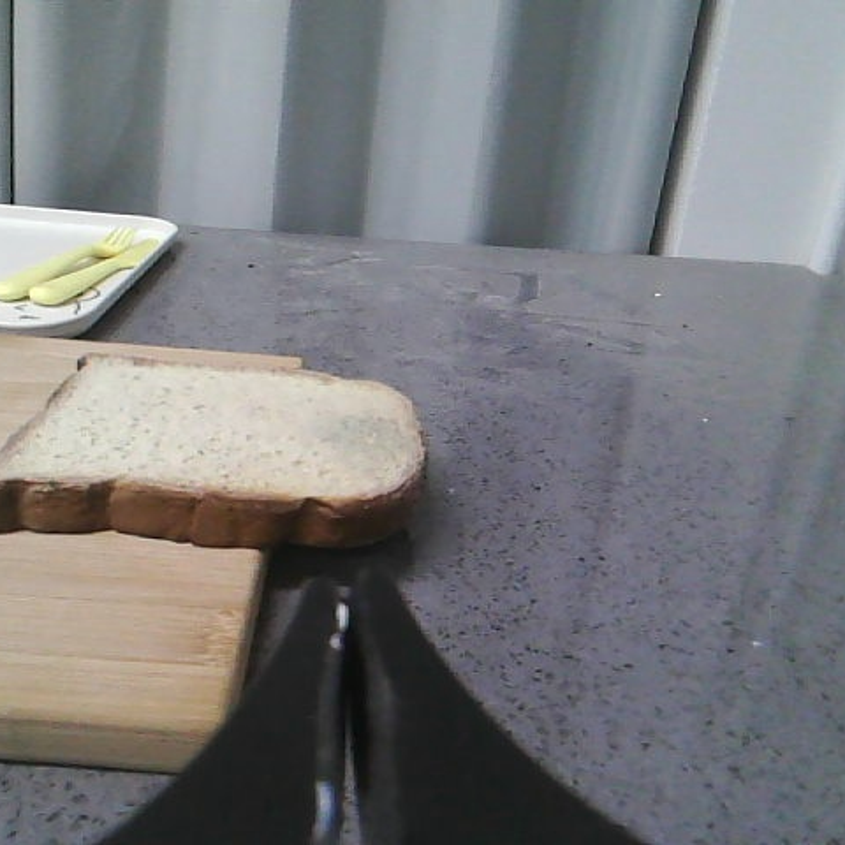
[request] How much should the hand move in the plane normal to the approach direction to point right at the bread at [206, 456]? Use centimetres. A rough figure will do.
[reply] left: 5, down: 5
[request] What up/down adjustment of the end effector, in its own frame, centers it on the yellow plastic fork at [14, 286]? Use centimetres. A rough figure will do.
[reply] down: 4
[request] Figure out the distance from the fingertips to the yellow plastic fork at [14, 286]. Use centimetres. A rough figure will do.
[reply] 45
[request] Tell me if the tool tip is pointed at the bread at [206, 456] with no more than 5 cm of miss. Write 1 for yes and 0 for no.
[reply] 0
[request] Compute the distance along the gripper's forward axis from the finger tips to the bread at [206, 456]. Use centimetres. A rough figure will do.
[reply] 16
